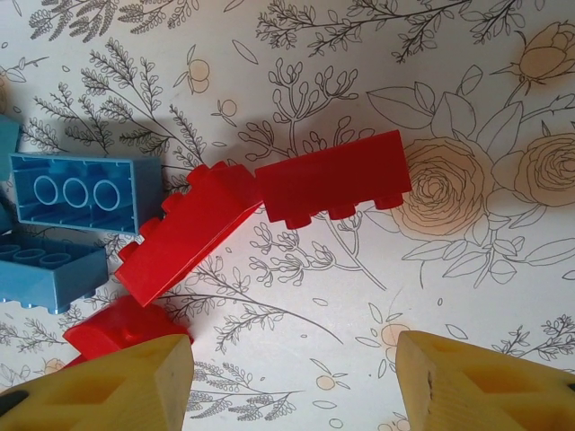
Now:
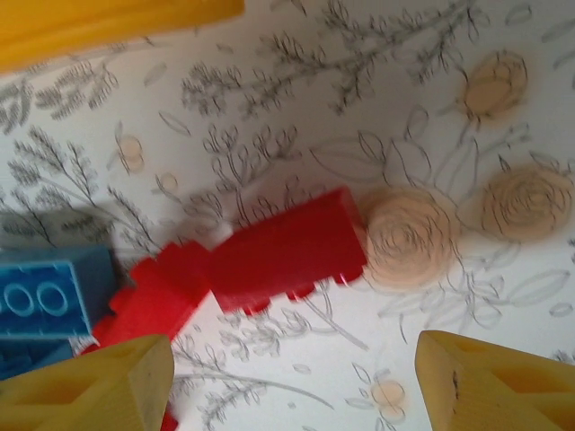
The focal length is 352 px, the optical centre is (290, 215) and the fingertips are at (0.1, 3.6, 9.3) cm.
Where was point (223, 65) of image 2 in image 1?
[300, 4]
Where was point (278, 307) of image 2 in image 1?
[309, 240]
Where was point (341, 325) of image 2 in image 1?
[365, 264]
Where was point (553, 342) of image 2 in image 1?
[561, 306]
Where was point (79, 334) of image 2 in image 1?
[125, 231]
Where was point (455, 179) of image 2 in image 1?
[496, 137]
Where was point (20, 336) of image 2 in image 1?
[70, 226]
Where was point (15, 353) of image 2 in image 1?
[56, 250]
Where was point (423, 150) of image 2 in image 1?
[472, 106]
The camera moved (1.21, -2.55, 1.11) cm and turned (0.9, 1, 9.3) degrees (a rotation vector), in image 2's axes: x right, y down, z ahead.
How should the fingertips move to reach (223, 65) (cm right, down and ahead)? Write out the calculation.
In image 1: (300, 4)
Lens distortion: small
Without the rotation = (300, 4) rotated by (-0.9, -1, -9.3) degrees = (260, 13)
Parallax in y = 13 - 65 = -52 px
Pixels from centre = 13 - 215 = -202 px
Depth = (focal length * move down - pixels from centre * move ahead) / parallax = (352 * (-2.55) - (-202) * 1.11) / (-52) = (-897.6 - (-224.22)) / (-52) = -673.38 / (-52) = 12.9 cm
Right of the camera = (x - centre x) * depth / focal length = (223 - 290) * 12.9 / 352 = -2.5 cm
Down from the camera = (y - centre y) * depth / focal length = (65 - 215) * 12.9 / 352 = -5.5 cm
From the fingertips = (right, down, depth) - fingertips = (-2.5, -5.5, 12.9) - (0.1, 3.6, 9.3) = (-2.6, -9.1, 3.6) cm
Between the fingers? no
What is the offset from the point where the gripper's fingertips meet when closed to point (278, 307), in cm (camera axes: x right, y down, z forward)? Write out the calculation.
In image 1: (309, 240)
Lens distortion: small
Without the rotation = (309, 240) rotated by (-0.9, -1, -9.3) degrees = (307, 243)
Parallax in y = 243 - 307 = -64 px
Pixels from centre = 243 - 215 = 28 px
Depth = (focal length * move down - pixels from centre * move ahead) / parallax = (352 * (-2.55) - 28 * 1.11) / (-64) = (-897.6 - 31.08) / (-64) = -928.68 / (-64) = 14.5 cm
Right of the camera = (x - centre x) * depth / focal length = (278 - 290) * 14.5 / 352 = -0.5 cm
Down from the camera = (y - centre y) * depth / focal length = (307 - 215) * 14.5 / 352 = 3.8 cm
From the fingertips = (right, down, depth) - fingertips = (-0.5, 3.8, 14.5) - (0.1, 3.6, 9.3) = (-0.6, 0.2, 5.2) cm
Between the fingers? no
